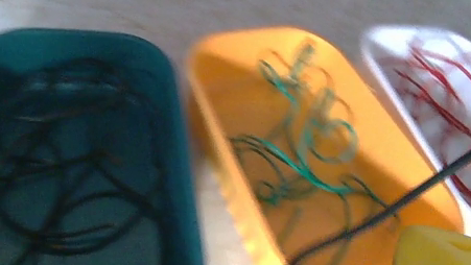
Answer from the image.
The side offset from the fingertips to the white tray at pixel (379, 45) works out to 21.0 centimetres to the right.
Seen from the camera, the white tray at pixel (379, 45) lies at a depth of 45.9 centimetres.
